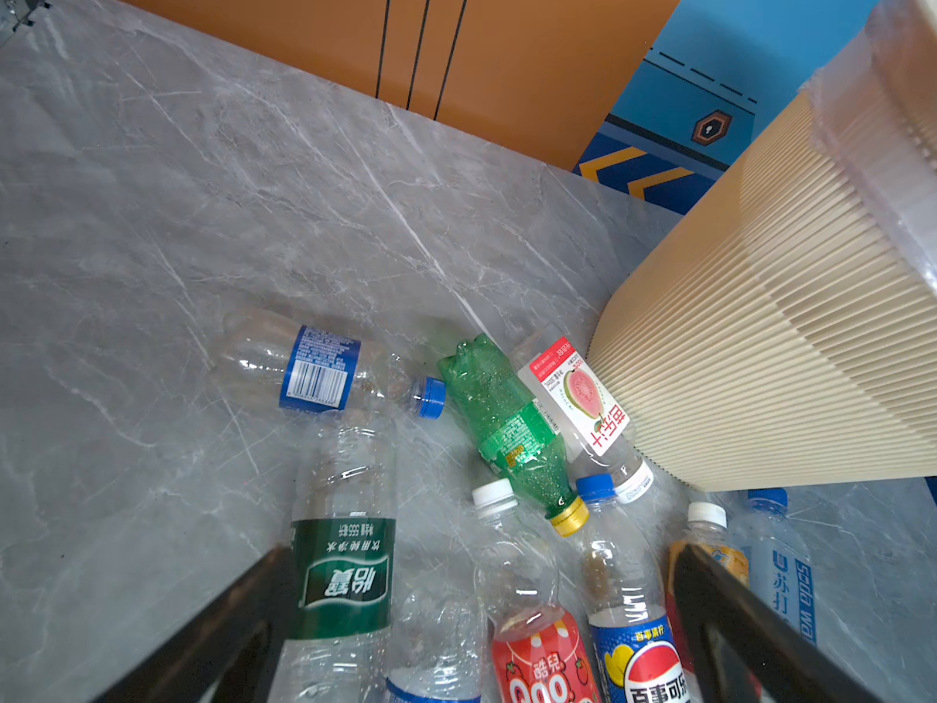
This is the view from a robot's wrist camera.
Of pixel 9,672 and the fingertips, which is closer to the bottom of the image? Pixel 9,672.
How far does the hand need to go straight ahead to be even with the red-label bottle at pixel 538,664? 7.0 centimetres.
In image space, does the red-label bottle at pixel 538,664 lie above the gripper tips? No.
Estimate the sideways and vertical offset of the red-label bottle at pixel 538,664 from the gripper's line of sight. 3.3 centimetres right / 18.0 centimetres down.
